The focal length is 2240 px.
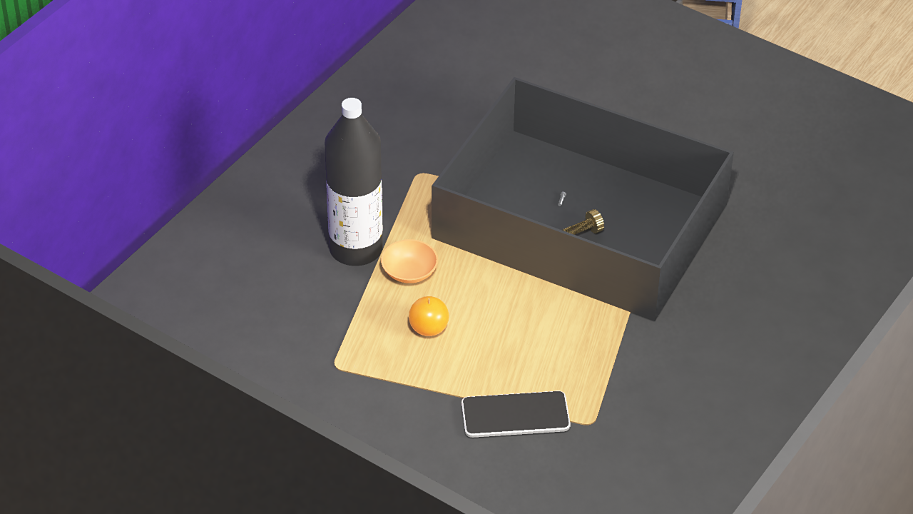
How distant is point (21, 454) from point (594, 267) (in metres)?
0.936

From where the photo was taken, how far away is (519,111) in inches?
150.80

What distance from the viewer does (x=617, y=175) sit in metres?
3.794

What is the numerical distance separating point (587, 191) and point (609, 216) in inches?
2.70

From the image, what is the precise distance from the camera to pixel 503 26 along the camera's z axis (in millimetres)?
4076

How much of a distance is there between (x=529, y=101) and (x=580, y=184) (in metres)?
0.168

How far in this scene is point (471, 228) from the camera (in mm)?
3625

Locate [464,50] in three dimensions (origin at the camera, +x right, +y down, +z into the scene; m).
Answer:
(0.015, -0.371, 4.027)

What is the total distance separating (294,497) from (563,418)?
0.650m

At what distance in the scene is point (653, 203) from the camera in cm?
374.6

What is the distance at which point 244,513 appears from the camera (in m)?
2.982

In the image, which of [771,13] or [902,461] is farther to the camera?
[771,13]

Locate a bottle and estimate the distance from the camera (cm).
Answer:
(354, 188), 352.1 cm

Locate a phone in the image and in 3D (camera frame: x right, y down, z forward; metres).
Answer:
(515, 414), at (0.089, 0.239, 3.413)

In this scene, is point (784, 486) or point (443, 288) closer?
point (784, 486)

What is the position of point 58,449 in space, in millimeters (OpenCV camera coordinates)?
(-565, 273, 3190)

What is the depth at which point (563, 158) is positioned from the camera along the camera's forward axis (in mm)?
3821

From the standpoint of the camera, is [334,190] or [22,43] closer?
[22,43]

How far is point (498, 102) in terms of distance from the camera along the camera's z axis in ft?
12.289
